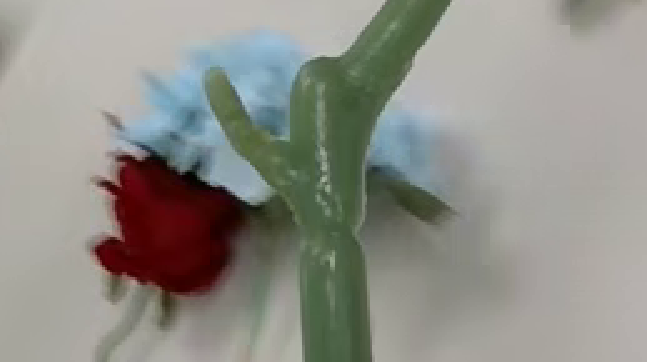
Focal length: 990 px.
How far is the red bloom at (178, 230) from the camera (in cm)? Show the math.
Real size ≈ 6.6 cm
Endpoints: (113, 210), (230, 247)
Size in pixels = √((230 - 113)² + (247 - 210)²) = 123 px
Distance = focal length × real size / size in pixels = 990 × 6.6 / 123 = 53.1 cm
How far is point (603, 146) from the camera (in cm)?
45.4
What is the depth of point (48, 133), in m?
0.72
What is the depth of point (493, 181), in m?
0.48
